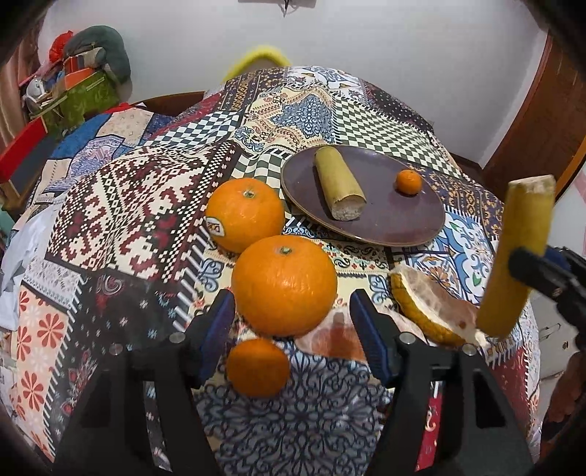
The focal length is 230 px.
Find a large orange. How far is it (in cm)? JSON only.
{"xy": [284, 278], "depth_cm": 11.7}
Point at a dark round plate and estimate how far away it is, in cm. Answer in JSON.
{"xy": [393, 219], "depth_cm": 22.1}
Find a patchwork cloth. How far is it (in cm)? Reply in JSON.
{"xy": [141, 252], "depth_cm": 14.8}
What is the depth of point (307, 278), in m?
0.121
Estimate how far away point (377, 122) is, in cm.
40.9
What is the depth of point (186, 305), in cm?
13.3
